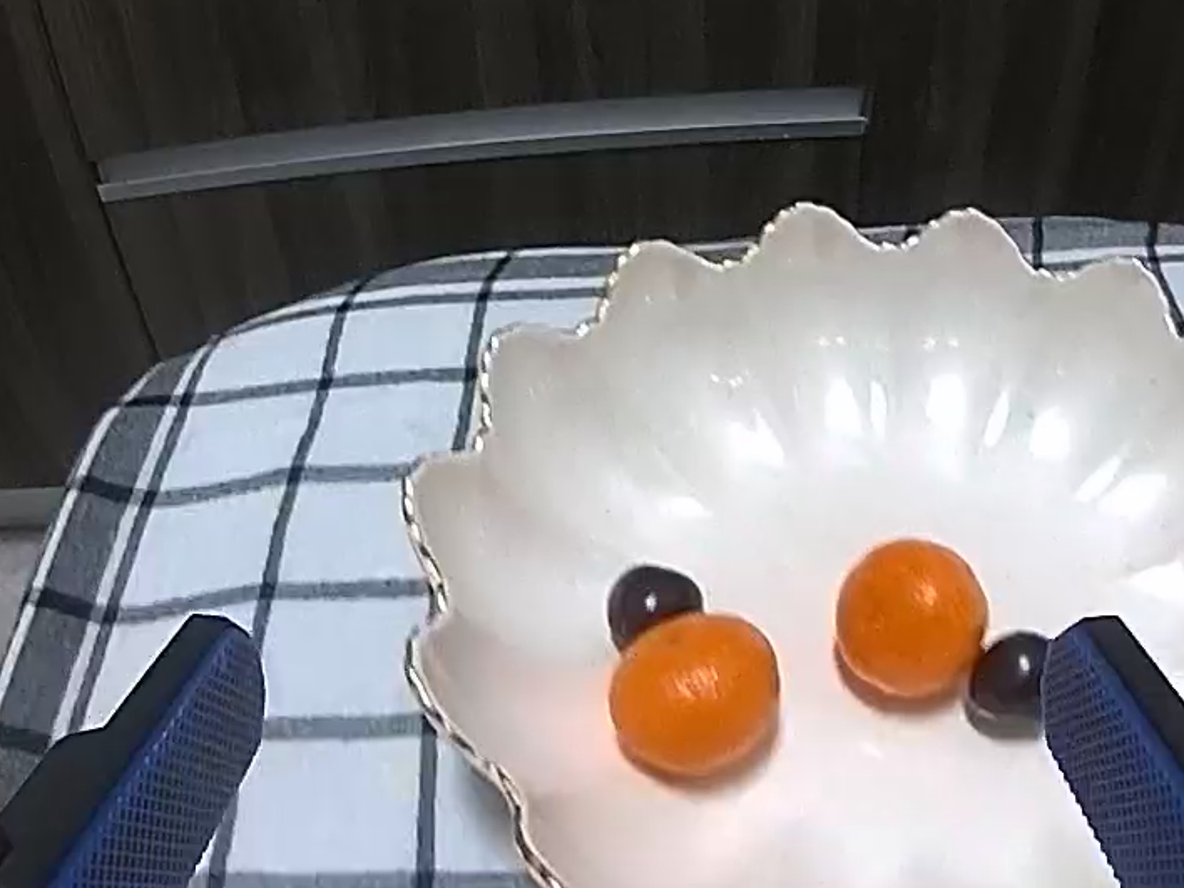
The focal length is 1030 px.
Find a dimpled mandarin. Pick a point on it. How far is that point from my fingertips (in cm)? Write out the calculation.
Where the fingertips would meet: at (648, 611), depth: about 13.1 cm
Dimpled mandarin: at (696, 686), depth: about 25.2 cm
Ahead = object depth - fingertip depth = 25.2 - 13.1 = 12.1 cm
Right of the fingertips: about 1.2 cm
Down from the fingertips: about 5.3 cm
Total distance = sqrt(ahead^2 + right^2 + down^2) = sqrt(12.1^2 + 1.2^2 + 5.3^2) = 13.3 cm
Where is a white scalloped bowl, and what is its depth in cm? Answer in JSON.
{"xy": [808, 400], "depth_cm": 36.9}
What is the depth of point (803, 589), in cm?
32.2
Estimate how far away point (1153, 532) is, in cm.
31.8
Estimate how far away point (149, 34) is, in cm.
64.1
